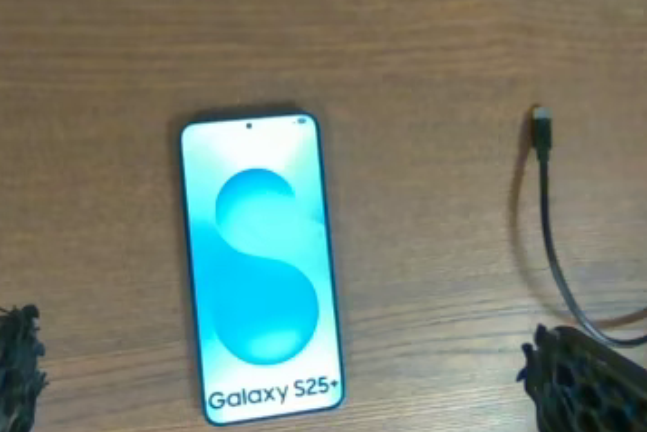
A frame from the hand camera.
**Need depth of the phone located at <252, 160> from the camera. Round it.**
About 0.31 meters

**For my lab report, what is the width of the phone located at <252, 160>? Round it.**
About 0.08 meters

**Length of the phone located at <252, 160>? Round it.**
About 0.16 meters

